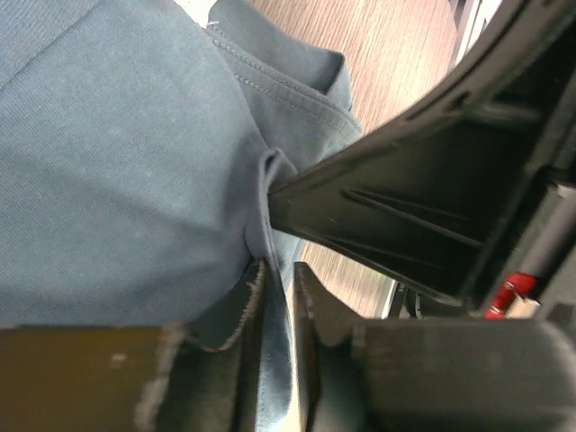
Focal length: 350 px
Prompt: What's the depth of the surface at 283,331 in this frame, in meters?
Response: 0.152 meters

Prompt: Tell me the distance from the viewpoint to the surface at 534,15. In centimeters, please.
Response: 9.4 centimeters

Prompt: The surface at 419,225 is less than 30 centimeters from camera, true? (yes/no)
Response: yes

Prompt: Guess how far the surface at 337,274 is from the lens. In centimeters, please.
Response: 24.2 centimeters

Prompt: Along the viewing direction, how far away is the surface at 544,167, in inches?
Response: 3.7 inches

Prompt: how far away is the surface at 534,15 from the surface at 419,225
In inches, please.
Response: 2.6 inches

